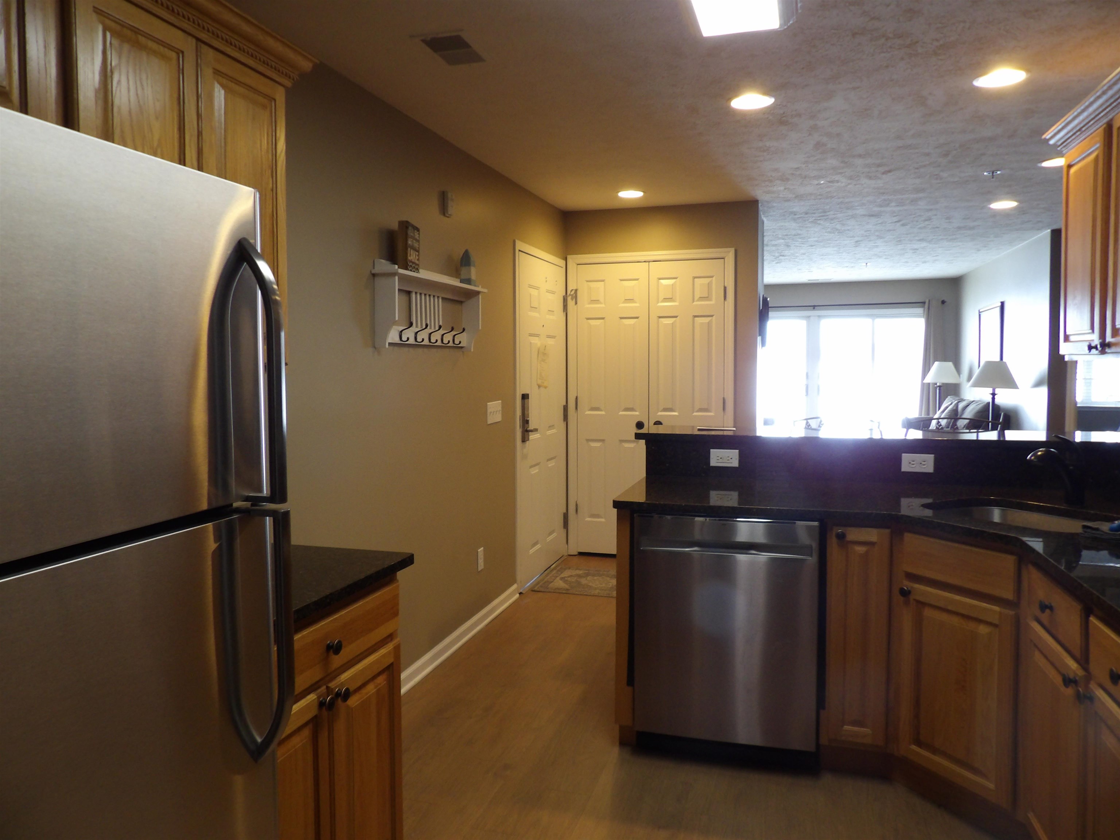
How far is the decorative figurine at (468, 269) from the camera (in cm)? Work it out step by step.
Opposite edges: (465, 248), (468, 284)
True span ≈ 17.2 cm
Span in pixels = sqrt((468 - 465)^2 + (284 - 248)^2) = 36 px
Focal length ≈ 780 px
Depth = focal length * true span / span in pixels = 780 * 17.2 / 36 = 372.7 cm
